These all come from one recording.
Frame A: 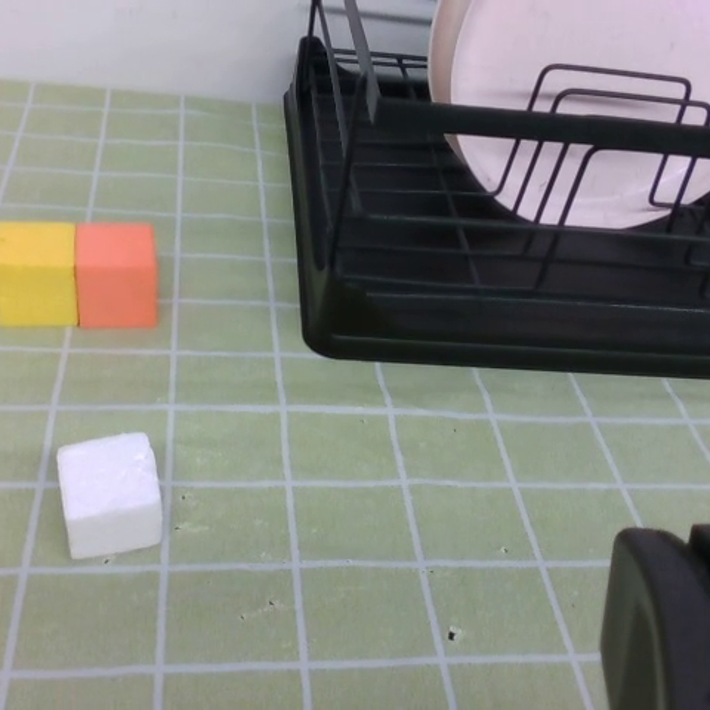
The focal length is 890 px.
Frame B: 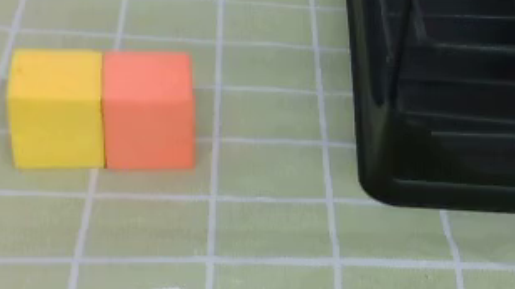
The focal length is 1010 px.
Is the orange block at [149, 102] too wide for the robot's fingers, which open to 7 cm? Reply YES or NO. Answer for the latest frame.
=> NO
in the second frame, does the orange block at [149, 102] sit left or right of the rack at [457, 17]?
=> left
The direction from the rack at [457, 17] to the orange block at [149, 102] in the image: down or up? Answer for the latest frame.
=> down
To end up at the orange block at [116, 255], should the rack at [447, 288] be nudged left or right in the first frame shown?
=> left
